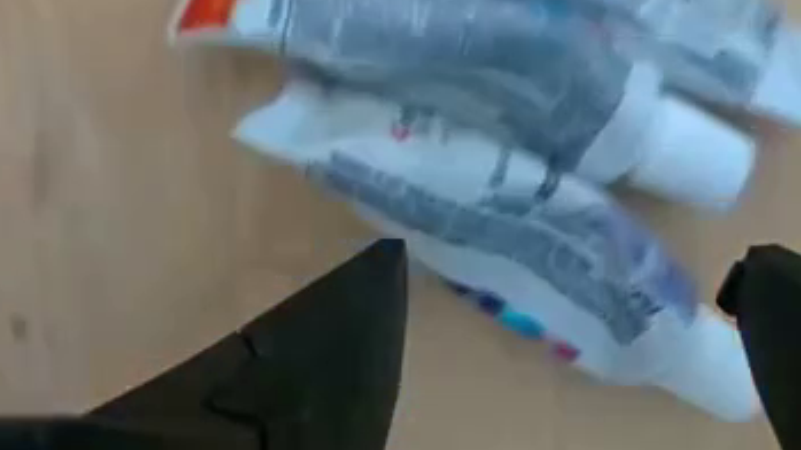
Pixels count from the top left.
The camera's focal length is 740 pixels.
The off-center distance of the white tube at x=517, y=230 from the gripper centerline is 0.3 inches left.
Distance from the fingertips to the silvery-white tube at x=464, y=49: 1.5 inches.
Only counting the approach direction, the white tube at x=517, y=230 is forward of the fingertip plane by 0.6 inches.
